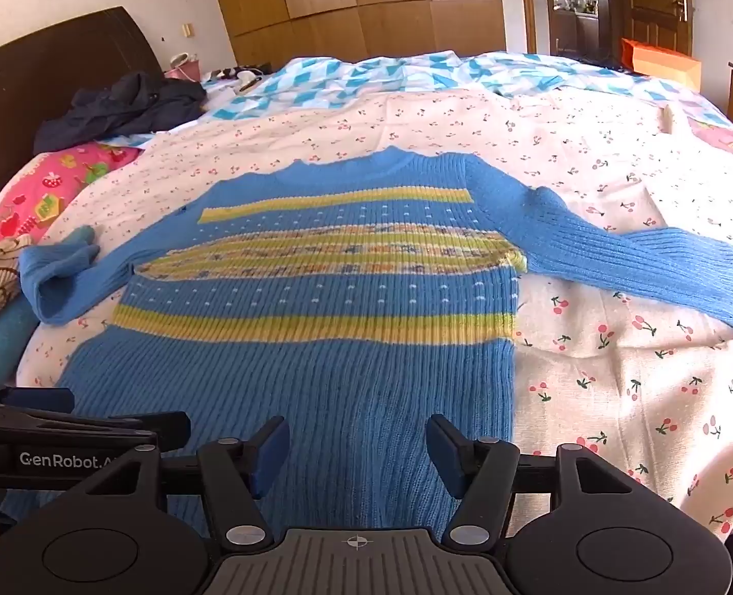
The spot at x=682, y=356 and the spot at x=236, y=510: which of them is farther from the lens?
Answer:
the spot at x=682, y=356
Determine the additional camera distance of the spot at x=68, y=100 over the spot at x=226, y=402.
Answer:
62.5 centimeters
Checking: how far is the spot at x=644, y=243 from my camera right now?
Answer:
23.6 centimeters
